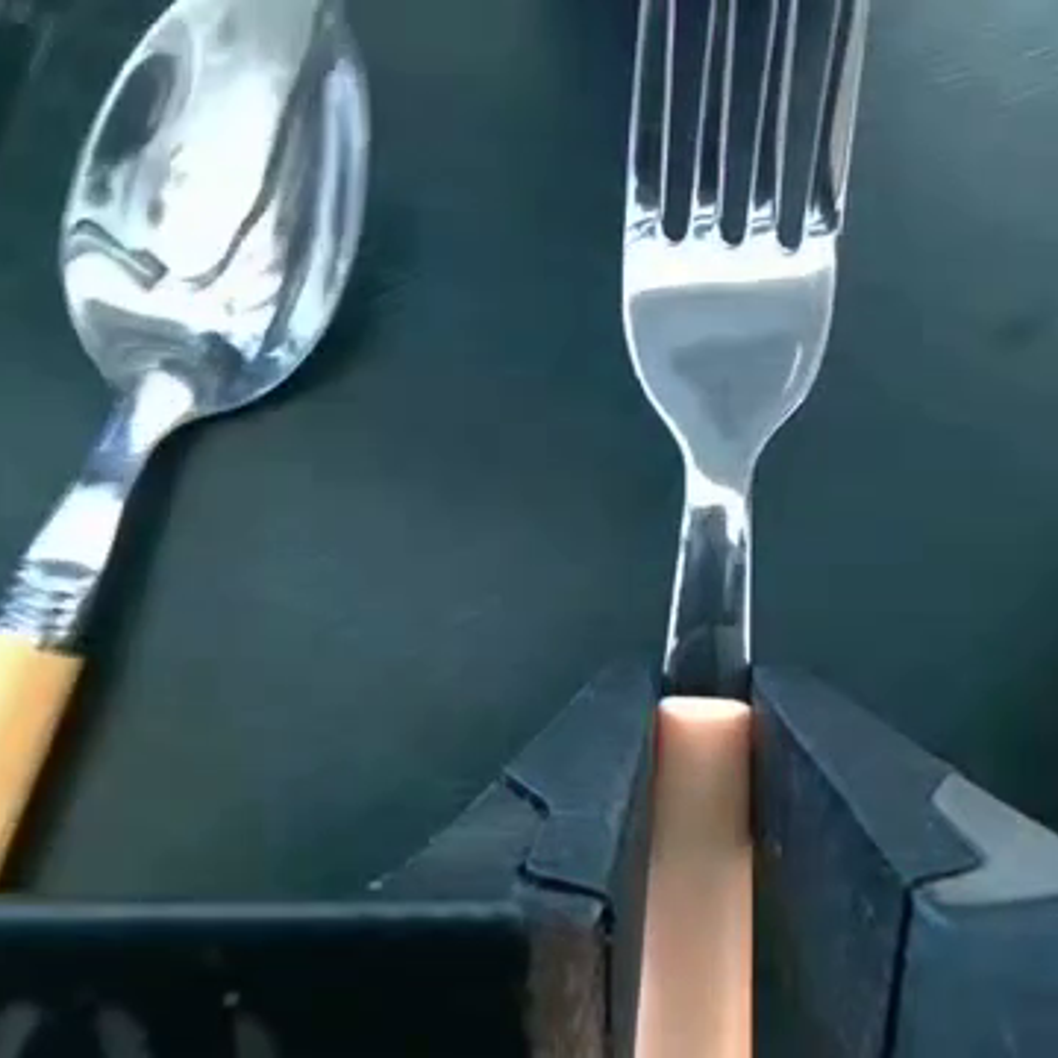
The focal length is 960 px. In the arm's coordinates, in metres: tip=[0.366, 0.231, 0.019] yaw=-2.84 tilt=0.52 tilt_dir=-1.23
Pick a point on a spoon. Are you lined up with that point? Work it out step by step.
Spoon: pixel (157, 351)
Going straight down, the gripper lands at: (687, 694)
Error right in the image ≈ -0.075 m
Error up in the image ≈ 0.048 m
Image right, in the arm's axes = (cos(yaw), sin(yaw)) = (cos(-2.84), sin(-2.84)) = (-0.955, -0.297)
Image up, in the arm's axes = (-sin(yaw), cos(yaw)) = (0.297, -0.955)
Move = error right * image right + error up * image up = -0.075 * (-0.955, -0.297) + 0.048 * (0.297, -0.955) = (0.086, -0.024) m
Goal = tip + move = (0.366, 0.231) + (0.086, -0.024) = (0.452, 0.207) m
Length of the move = sqrt(0.086^2 + (-0.024)^2) = 0.089 m
Lined up (within 0.02 m)? 0.089 >= 0.02, so no
